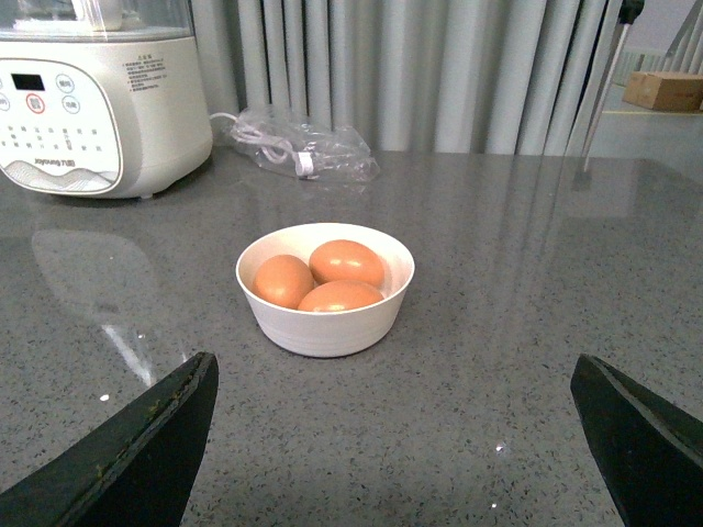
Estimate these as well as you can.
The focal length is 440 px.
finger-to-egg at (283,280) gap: 191 millimetres
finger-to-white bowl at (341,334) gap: 160 millimetres
